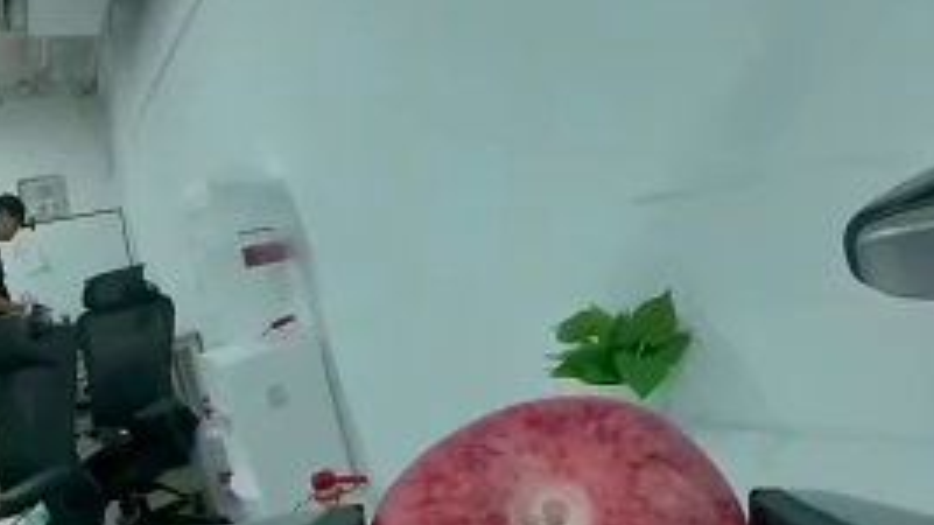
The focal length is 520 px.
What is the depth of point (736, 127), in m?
0.588
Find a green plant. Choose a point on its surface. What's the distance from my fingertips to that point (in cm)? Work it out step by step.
Where the fingertips would meet: pixel (582, 493), depth ~ 11.0 cm
Green plant: pixel (627, 344), depth ~ 63.7 cm
Ahead = object depth - fingertip depth = 63.7 - 11.0 = 52.7 cm
Right of the fingertips ~ 9.2 cm
Down from the fingertips ~ 6.1 cm
Total distance = sqrt(ahead**2 + right**2 + down**2) = sqrt(52.7**2 + 9.2**2 + 6.1**2) = 53.8 cm
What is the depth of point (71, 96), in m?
3.725
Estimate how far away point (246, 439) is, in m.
1.252
